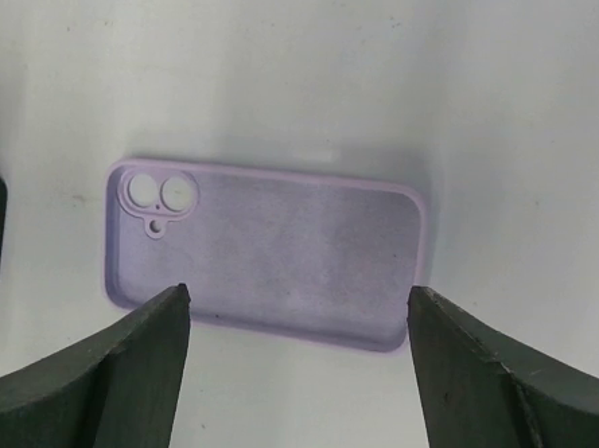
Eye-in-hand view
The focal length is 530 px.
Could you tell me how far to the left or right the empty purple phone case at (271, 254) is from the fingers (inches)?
Left by 0.5 in.
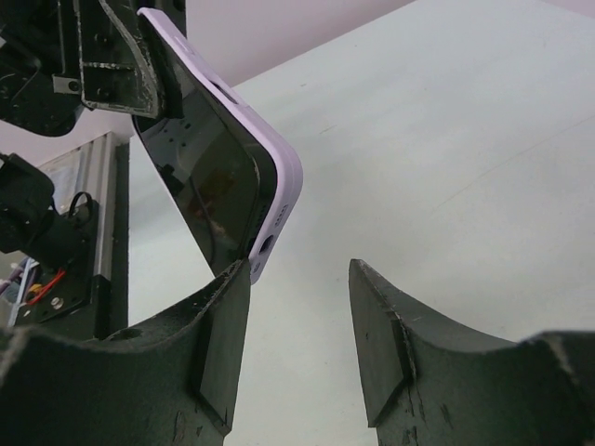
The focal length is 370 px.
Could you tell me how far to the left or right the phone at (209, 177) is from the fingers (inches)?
Left by 1.4 in.
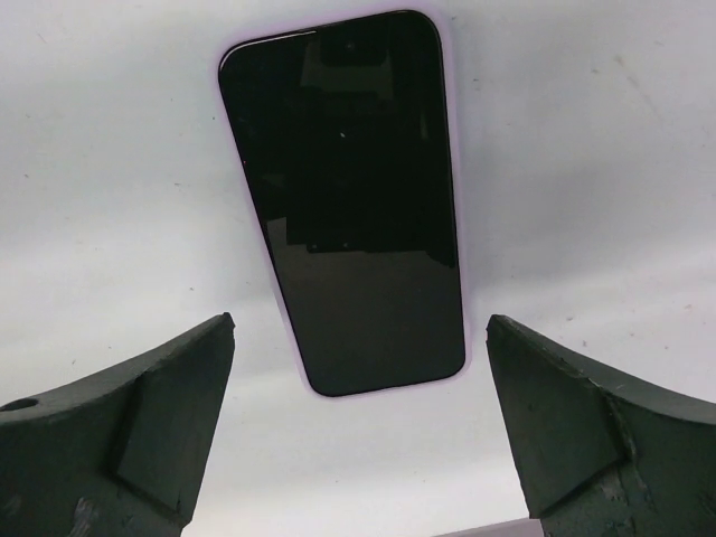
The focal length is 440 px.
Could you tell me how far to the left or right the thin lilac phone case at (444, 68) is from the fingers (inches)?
Right by 1.1 in.
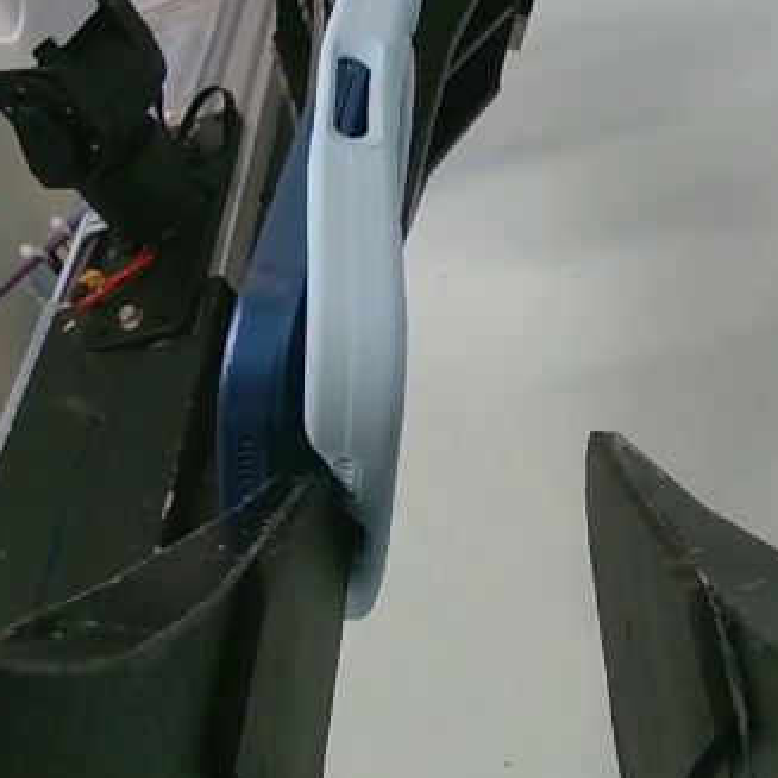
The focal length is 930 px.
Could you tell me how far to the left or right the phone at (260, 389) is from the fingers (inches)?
Left by 1.0 in.
